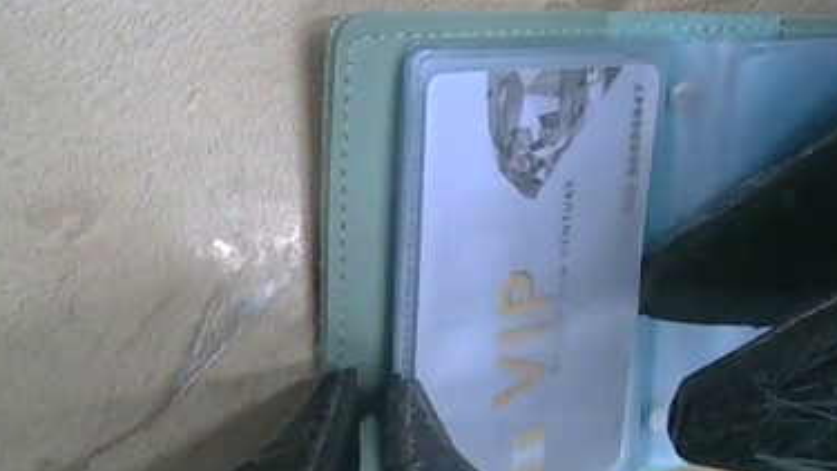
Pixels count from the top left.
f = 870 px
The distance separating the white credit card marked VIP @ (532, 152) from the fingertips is five centimetres.
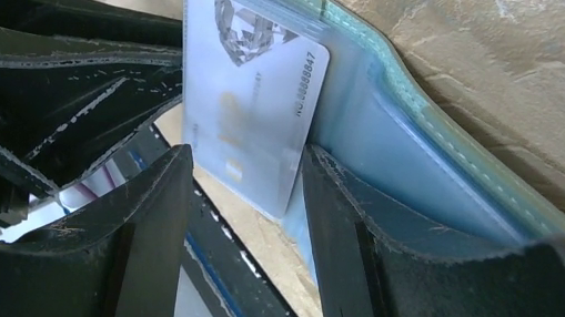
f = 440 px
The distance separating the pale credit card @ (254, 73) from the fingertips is three centimetres.
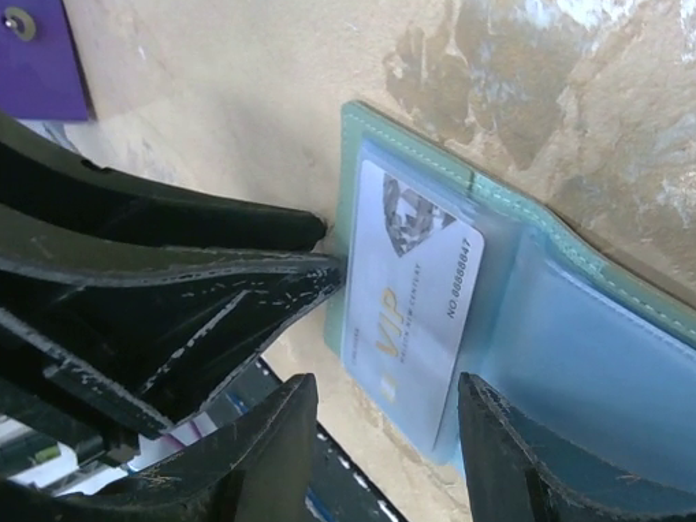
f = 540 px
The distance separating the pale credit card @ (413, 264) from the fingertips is four centimetres.
